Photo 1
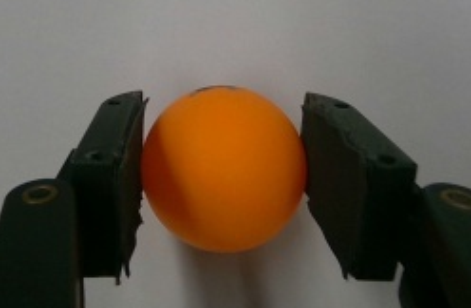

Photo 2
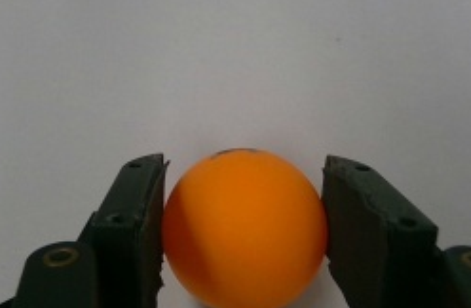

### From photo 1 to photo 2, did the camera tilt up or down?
up

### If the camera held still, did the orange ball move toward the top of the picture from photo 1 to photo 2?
no

